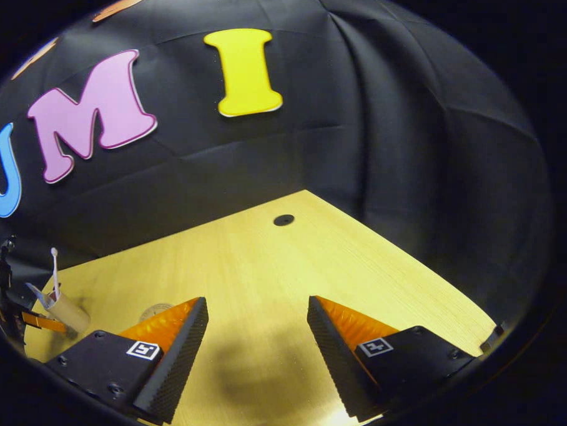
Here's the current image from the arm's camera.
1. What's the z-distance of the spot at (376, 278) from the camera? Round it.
The spot at (376, 278) has a depth from the camera of 26 cm.
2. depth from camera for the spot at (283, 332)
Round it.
The depth at the spot at (283, 332) is 21 cm.
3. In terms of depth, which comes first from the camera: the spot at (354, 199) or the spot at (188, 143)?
Between the spot at (354, 199) and the spot at (188, 143), the one that comes first in depth is the spot at (188, 143).
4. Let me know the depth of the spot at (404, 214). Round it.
In this image, the depth of the spot at (404, 214) is roughly 48 cm.
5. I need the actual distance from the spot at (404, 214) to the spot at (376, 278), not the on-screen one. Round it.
A straight line from the spot at (404, 214) to the spot at (376, 278) would be 31 cm long.
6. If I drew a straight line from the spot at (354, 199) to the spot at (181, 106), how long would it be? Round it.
Between the spot at (354, 199) and the spot at (181, 106), the distance is 54 cm.
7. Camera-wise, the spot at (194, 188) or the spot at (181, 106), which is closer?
In this photo, of the spot at (194, 188) and the spot at (181, 106), the one closer to the camera is the spot at (181, 106).
